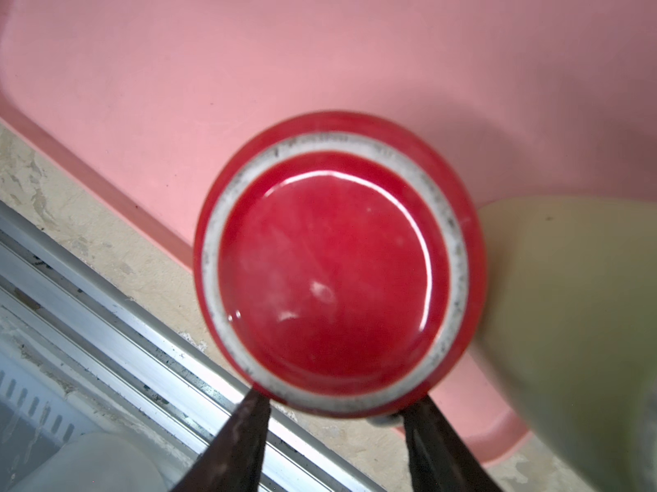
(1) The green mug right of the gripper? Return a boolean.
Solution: True
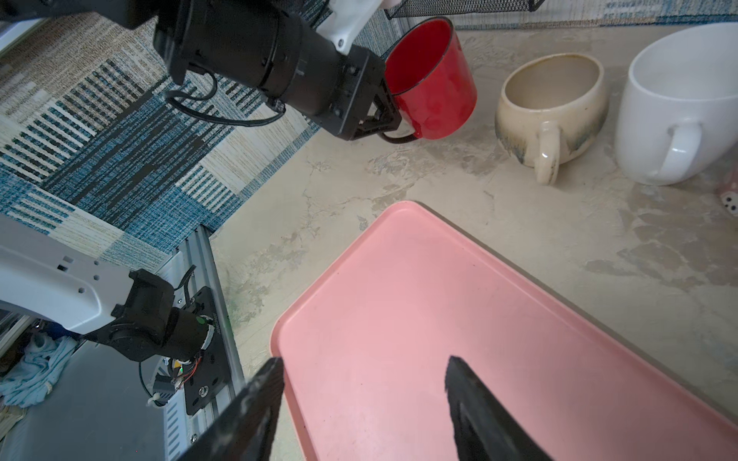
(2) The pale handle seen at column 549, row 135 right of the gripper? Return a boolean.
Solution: True
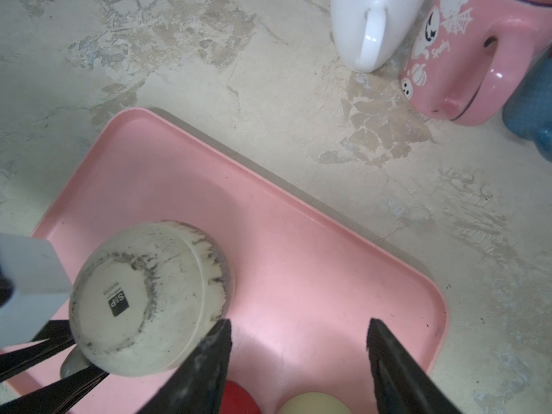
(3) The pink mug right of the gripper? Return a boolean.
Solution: True
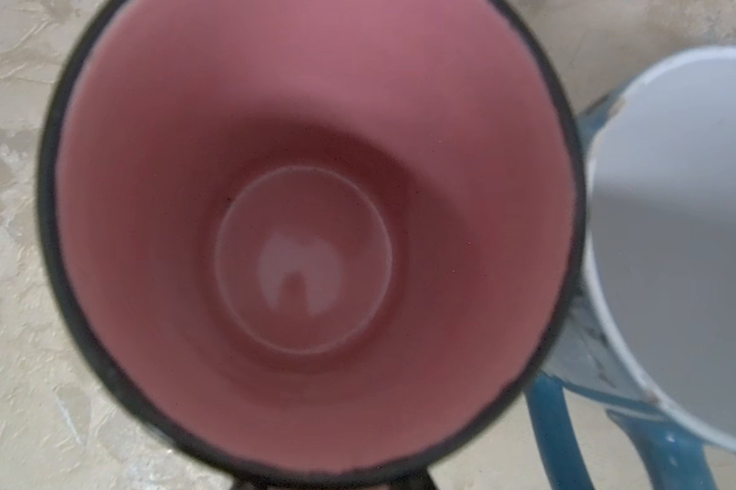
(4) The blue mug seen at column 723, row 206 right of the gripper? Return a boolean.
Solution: True
